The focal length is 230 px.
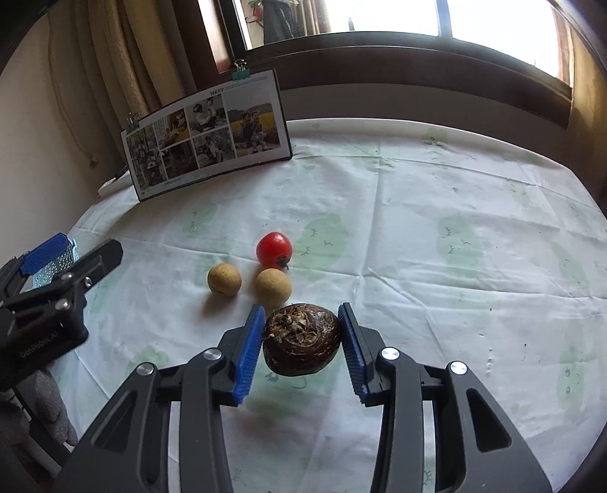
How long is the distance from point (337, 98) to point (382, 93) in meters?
0.13

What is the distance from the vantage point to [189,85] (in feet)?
2.01

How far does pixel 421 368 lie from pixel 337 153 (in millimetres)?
299

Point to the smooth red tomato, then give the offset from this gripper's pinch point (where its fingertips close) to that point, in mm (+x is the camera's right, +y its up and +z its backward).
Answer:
[273,248], offset (-22, 38, -47)

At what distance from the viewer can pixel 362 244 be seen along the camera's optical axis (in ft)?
0.62

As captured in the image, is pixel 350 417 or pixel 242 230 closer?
pixel 350 417

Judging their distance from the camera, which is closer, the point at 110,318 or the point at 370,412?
the point at 370,412

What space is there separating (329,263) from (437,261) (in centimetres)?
8.8

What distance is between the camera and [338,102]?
21.95 inches

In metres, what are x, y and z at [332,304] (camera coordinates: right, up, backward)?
(0.022, -0.037, -0.157)

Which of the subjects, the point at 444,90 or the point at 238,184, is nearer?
the point at 238,184

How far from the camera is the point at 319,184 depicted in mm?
261

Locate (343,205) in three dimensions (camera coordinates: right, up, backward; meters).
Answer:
(0.041, 0.045, -0.227)

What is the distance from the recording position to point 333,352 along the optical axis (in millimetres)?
106

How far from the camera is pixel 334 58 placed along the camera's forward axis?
0.47 metres

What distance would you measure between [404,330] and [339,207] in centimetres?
13.6

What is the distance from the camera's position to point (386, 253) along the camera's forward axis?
0.18 metres

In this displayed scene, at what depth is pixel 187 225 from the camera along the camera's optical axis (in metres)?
0.26
